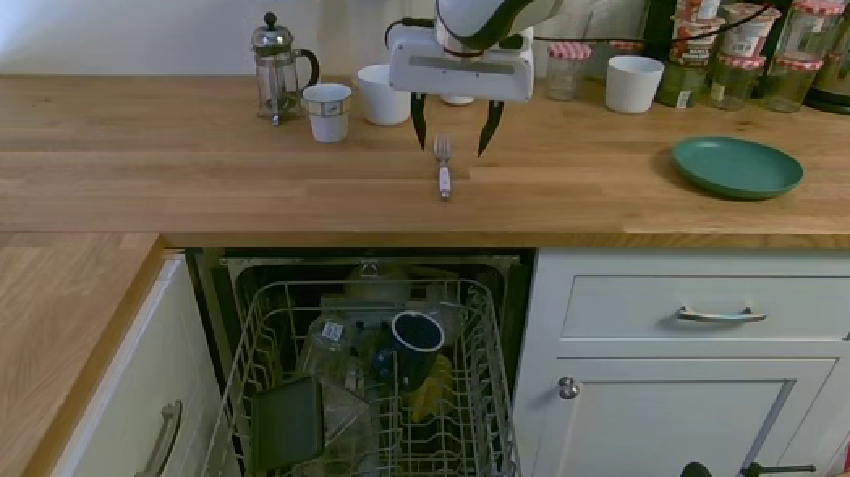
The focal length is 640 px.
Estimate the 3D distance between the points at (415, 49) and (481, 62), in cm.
9.0
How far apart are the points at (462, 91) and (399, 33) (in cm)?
11.4
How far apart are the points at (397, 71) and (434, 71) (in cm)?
5.1
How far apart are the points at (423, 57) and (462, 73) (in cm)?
5.6
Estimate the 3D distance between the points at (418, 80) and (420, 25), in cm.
7.1
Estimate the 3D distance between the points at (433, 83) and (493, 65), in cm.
8.4
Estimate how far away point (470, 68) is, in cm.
85.7
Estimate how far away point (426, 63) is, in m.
0.860
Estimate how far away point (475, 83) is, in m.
0.868
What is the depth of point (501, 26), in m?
0.657
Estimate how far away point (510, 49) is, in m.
0.813
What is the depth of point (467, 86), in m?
0.872
